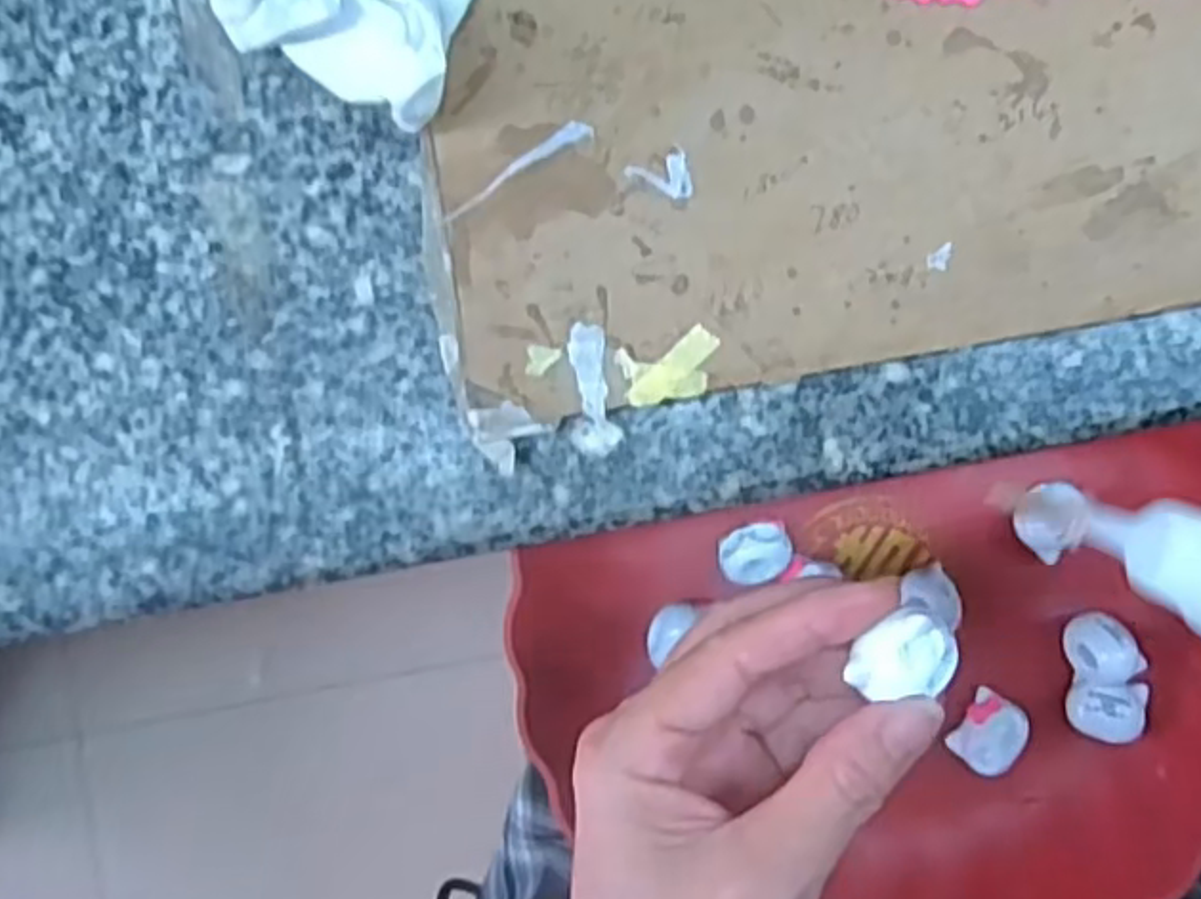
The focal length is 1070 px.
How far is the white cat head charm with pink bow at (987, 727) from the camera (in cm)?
37.5
